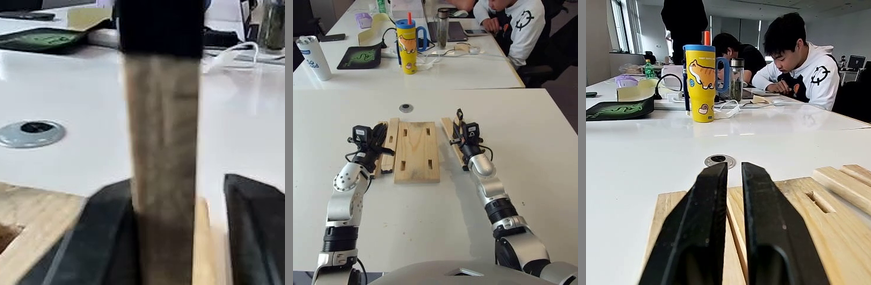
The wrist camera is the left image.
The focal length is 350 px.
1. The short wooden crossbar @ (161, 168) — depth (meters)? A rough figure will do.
0.07
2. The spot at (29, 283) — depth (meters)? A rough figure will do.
0.06
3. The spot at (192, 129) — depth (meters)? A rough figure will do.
0.06
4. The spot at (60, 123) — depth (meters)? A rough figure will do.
0.36
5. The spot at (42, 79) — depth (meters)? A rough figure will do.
0.50
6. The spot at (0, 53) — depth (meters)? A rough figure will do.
0.65
